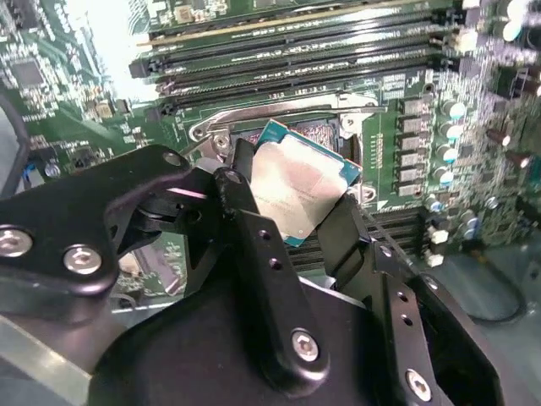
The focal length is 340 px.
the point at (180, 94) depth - 171 mm.
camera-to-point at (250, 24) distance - 157 mm.
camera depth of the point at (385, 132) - 191 mm.
